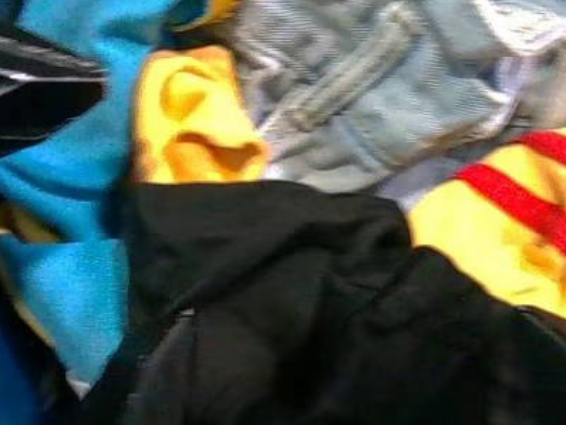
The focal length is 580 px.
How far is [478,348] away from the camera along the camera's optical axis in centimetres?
11.4

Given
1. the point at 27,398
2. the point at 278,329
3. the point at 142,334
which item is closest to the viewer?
the point at 142,334

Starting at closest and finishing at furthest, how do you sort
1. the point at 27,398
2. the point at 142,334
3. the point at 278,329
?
the point at 142,334 → the point at 278,329 → the point at 27,398

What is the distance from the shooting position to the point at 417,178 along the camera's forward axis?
0.218m

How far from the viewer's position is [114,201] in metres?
0.173

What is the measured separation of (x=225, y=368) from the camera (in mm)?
117

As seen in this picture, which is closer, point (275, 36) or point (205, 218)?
point (205, 218)

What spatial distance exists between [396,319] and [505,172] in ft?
0.342

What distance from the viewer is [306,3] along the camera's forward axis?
0.577 ft

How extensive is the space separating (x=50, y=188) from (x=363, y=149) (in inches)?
4.05

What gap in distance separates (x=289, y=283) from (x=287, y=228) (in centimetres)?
1.3

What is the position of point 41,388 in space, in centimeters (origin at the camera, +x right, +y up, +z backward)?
(-8.6, -6.3, -20.3)

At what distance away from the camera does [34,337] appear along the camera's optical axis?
0.678ft

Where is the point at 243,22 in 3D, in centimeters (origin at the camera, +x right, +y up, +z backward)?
(-1.2, 5.7, -17.8)

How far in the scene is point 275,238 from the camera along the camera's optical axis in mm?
128

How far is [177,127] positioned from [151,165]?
1.3 cm

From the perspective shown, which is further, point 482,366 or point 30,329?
point 30,329

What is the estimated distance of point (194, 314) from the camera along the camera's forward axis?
12.0 cm

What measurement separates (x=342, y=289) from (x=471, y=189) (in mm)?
98

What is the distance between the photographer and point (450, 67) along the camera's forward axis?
0.174 meters

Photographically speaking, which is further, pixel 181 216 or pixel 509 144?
pixel 509 144

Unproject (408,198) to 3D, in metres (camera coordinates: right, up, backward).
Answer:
(0.048, 0.005, -0.223)

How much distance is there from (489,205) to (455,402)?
10.2 cm
